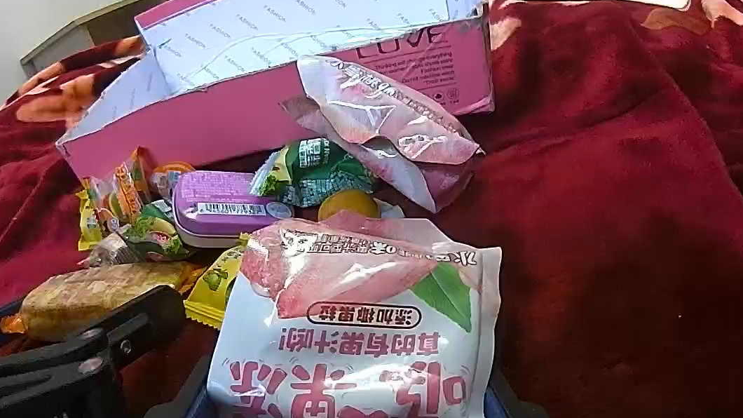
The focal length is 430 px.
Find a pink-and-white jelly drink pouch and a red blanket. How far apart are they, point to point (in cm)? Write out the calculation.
Pink-and-white jelly drink pouch: at (357, 344), depth ≈ 9.8 cm
Red blanket: at (688, 186), depth ≈ 11.4 cm
Difference in the image plane ≈ 12.3 cm
Depth difference = 11.4 − 9.8 = 1.6 cm
Distance = √(difference in the image plane² + depth difference²) = √(12.3² + 1.6²) = 12.4 cm
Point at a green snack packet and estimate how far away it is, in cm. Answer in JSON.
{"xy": [310, 170], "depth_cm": 19.4}
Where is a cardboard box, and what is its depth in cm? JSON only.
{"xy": [380, 3], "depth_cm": 31.3}
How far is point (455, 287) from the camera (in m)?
0.103
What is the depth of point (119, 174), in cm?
23.5
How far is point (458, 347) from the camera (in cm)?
9.6
